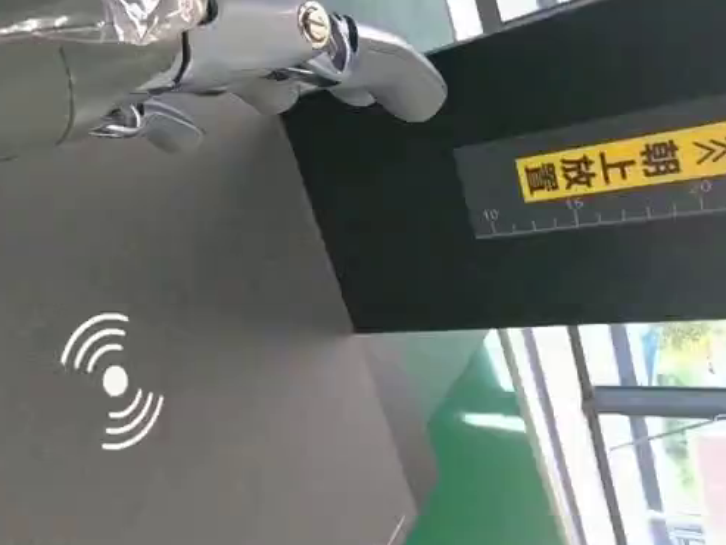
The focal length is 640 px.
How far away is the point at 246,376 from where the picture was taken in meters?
0.303

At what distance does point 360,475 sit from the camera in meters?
0.384

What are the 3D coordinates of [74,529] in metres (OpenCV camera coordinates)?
(-0.099, 0.088, 0.208)

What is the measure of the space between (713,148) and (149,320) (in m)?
0.234

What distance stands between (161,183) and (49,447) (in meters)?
0.119

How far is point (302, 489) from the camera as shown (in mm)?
331

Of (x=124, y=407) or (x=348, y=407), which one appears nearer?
(x=124, y=407)

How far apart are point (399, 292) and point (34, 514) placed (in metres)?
0.216

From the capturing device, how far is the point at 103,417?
226 mm

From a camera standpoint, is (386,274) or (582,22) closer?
(582,22)

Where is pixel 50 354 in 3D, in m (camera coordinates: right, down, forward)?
(-0.108, 0.028, 0.209)

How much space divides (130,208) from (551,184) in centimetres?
18.5

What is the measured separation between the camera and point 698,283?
0.963 feet

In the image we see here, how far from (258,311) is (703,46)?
21.6 cm

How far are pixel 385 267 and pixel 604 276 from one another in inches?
4.27

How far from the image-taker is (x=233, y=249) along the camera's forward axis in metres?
0.307

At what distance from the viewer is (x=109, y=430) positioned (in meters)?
0.227

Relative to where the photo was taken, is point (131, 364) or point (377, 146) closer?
point (131, 364)

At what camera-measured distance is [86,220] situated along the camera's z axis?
23.1 cm

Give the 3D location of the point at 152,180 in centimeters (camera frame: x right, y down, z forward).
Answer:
(-9.0, -4.0, 26.5)

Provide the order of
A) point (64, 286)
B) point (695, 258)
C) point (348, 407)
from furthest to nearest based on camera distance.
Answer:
1. point (348, 407)
2. point (695, 258)
3. point (64, 286)

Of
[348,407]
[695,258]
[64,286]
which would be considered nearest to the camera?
[64,286]

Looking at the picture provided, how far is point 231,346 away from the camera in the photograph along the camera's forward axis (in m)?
0.297
